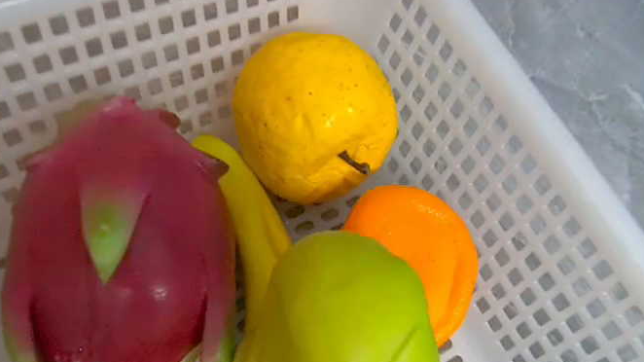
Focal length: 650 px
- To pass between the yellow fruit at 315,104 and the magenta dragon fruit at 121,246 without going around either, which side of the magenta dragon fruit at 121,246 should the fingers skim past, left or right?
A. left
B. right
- B
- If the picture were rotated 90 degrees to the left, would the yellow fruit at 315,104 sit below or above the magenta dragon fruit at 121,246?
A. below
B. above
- B
